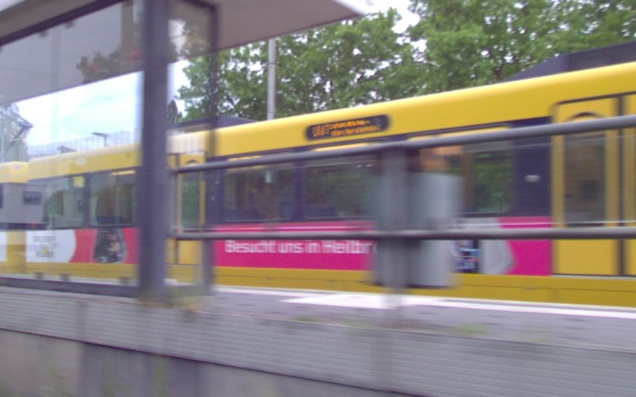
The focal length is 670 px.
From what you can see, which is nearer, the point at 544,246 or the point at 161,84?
the point at 161,84

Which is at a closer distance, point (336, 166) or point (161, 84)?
point (336, 166)

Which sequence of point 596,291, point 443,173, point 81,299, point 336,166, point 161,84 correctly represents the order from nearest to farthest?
point 443,173 < point 336,166 < point 161,84 < point 81,299 < point 596,291

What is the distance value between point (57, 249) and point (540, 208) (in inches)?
398

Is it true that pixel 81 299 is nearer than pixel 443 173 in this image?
No

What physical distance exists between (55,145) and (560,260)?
604 centimetres

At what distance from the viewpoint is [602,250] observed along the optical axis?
8.20 meters

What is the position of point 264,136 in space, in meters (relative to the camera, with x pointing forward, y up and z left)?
(11.05, 0.99, 0.91)

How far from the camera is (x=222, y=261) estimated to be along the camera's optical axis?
11373 millimetres

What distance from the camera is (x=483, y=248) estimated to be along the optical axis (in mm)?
8921

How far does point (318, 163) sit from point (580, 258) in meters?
5.61

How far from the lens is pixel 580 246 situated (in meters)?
8.31

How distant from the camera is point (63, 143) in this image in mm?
4902

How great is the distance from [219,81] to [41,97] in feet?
13.9

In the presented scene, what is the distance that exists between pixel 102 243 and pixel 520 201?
824 centimetres

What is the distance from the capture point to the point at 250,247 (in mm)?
11056

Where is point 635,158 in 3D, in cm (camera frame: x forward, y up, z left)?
(808, 42, -348)

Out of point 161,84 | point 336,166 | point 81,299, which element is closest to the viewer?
point 336,166

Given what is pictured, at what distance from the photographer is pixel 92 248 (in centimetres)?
1344

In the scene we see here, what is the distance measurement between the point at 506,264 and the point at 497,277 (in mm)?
197

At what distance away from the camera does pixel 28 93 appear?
26.5 ft

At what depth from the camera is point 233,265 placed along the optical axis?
11.2m

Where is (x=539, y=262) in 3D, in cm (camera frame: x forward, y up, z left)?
(854, -77, -262)
